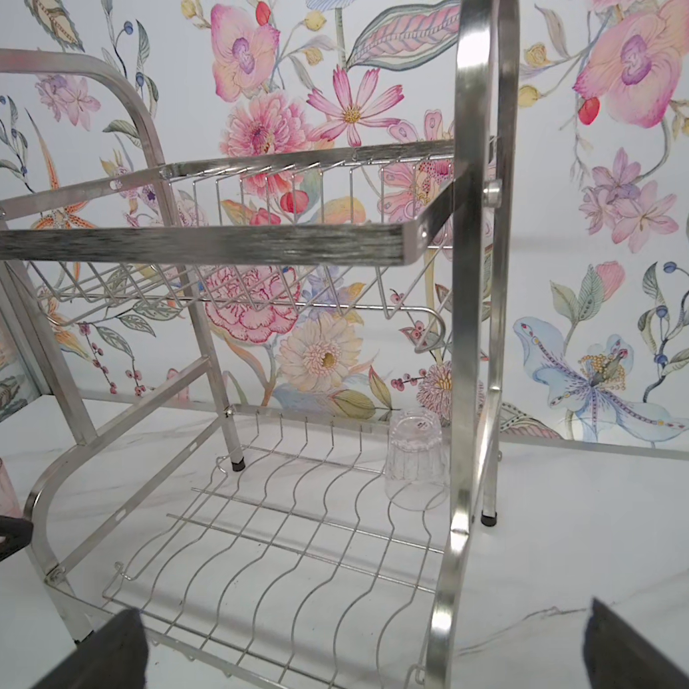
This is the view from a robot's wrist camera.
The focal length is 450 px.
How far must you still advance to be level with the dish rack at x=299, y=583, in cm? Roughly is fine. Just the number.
23
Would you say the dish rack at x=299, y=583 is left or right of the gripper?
left
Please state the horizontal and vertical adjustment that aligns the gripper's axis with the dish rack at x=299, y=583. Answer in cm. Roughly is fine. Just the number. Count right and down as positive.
[-5, 26]
